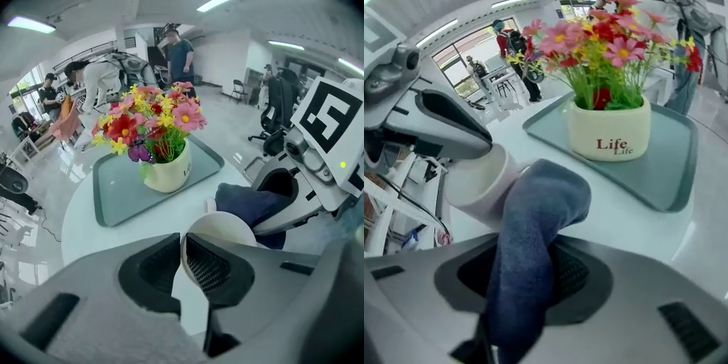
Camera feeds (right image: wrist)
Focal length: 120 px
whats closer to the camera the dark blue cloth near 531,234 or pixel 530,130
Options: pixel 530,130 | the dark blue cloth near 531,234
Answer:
the dark blue cloth near 531,234
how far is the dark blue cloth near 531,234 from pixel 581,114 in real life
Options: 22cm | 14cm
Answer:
14cm
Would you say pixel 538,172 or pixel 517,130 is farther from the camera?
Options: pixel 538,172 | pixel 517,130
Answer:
pixel 517,130
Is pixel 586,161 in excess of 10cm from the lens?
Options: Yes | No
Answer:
Yes
